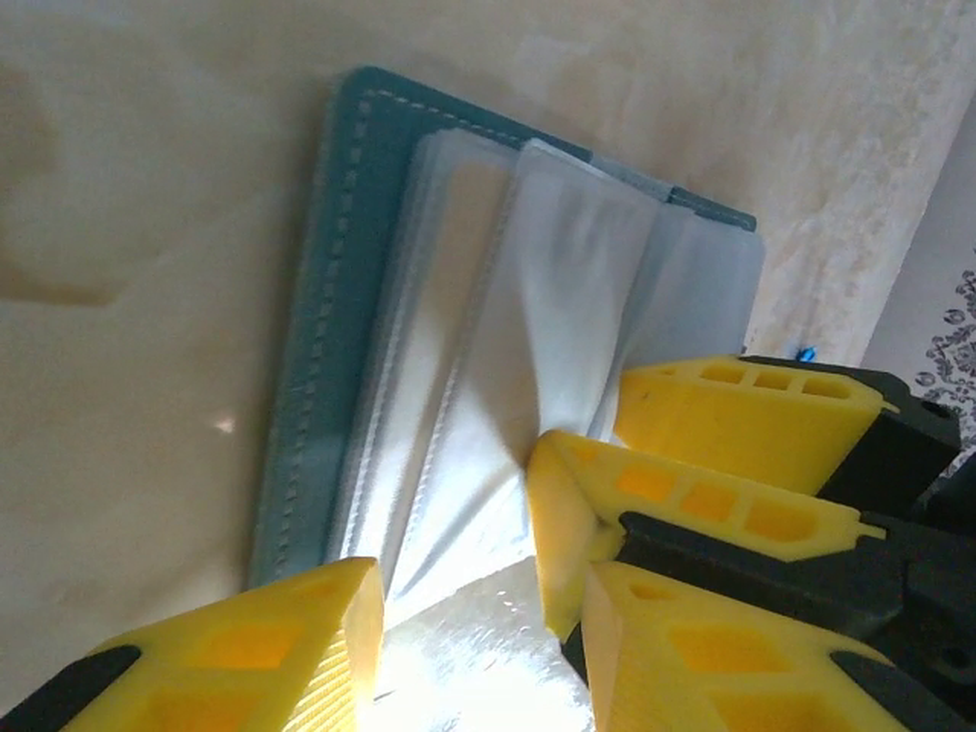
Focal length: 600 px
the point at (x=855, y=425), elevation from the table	0.060 metres.
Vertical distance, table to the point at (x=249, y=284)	0.000 metres.
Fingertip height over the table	0.032 metres.
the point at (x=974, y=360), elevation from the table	0.068 metres.
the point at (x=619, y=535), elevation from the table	0.042 metres.
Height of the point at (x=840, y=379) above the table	0.052 metres.
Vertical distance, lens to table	0.075 metres.
